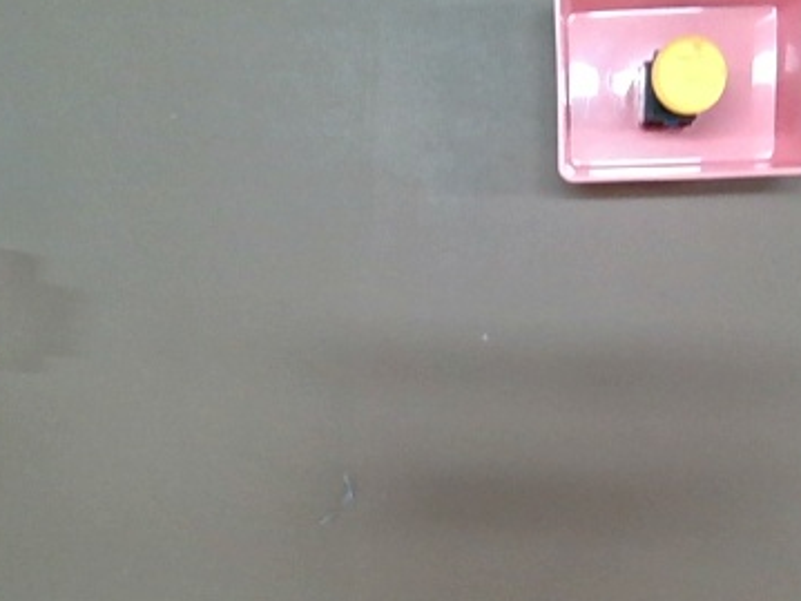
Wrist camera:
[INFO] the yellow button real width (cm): 3.8
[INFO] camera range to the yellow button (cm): 44.5
